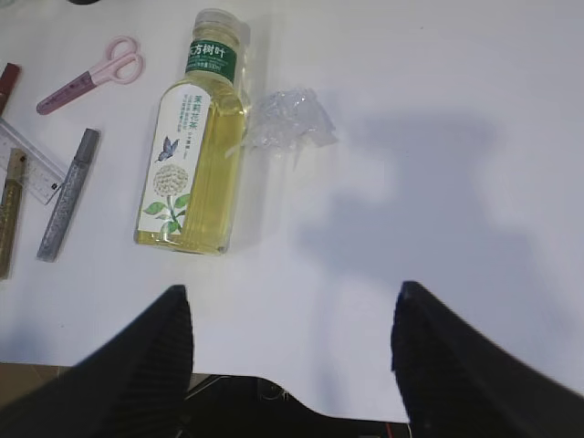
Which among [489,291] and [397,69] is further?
[397,69]

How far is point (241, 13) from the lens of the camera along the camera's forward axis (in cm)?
42.6

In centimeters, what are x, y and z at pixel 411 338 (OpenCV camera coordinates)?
(2.7, 3.1, 10.3)

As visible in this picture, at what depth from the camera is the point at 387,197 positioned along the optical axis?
0.35m

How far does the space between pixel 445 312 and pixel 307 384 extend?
10.35 inches

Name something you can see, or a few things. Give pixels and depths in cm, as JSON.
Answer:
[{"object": "plastic sheet", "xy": [287, 119], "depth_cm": 34.5}, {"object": "bottle", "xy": [192, 155], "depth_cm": 33.5}, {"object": "silver glue pen", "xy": [68, 192], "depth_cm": 42.3}, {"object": "pink scissors", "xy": [91, 73], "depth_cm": 45.2}]

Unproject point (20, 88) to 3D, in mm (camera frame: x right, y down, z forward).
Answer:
(-292, -122, 484)

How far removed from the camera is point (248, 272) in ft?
1.21

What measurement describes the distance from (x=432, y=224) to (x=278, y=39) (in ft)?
0.70

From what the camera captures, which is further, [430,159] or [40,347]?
[40,347]

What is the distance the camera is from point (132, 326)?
3.72 inches

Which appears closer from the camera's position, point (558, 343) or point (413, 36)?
point (558, 343)

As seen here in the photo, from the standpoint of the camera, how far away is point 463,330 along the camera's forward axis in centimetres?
9.1

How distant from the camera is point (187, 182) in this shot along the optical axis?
13.04 inches

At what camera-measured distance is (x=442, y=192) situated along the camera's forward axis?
0.34 m

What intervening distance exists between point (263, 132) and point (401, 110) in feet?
0.37

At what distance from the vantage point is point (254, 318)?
1.177 feet
